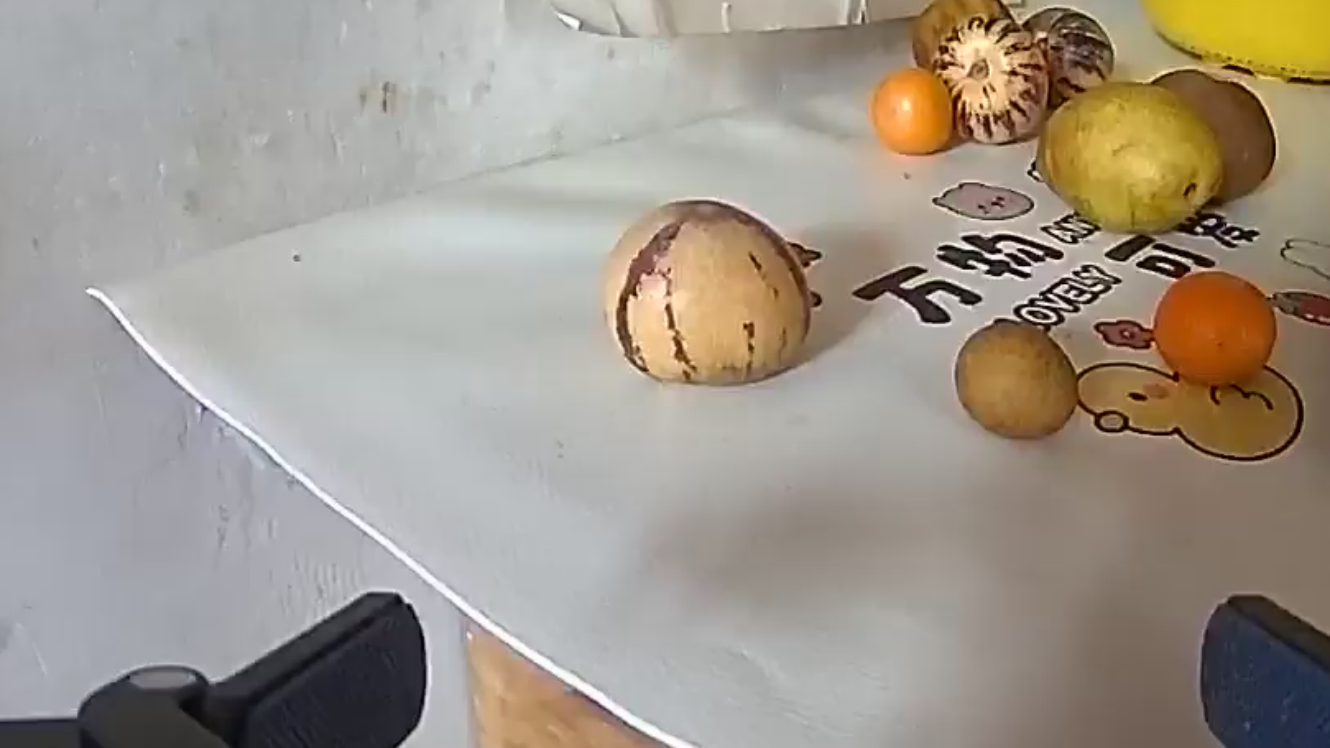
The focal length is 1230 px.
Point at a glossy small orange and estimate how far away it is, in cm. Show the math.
Location: (1214, 326)
Edges: (1187, 386), (1241, 278)
Apparent size = sqrt((1241 - 1187)^2 + (386 - 278)^2) = 121 px
True size: about 3.3 cm
Depth = focal length * true size / apparent size = 1230 * 3.3 / 121 = 33.5 cm
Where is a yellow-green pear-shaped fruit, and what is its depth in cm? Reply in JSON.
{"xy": [1128, 156], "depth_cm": 39.8}
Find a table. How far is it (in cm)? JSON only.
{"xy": [735, 536], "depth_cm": 24.6}
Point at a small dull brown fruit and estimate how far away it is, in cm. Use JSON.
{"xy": [1016, 378], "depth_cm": 28.1}
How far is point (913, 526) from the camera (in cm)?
25.4
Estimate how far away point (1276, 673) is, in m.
0.116
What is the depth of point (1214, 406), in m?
0.312
